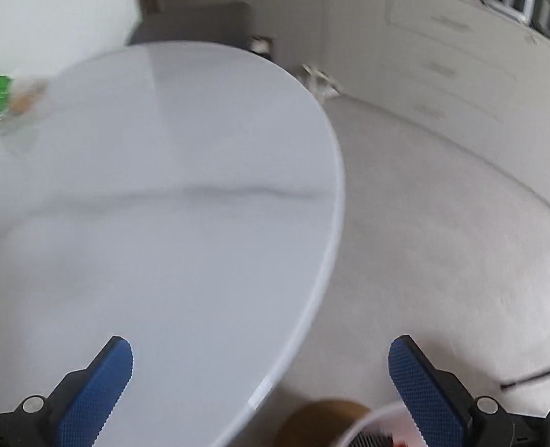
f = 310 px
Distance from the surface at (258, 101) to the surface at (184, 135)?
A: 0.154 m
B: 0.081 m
A
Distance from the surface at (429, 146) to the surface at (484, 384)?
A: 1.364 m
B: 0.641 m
A
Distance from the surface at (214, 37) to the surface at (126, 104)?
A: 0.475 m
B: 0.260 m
A
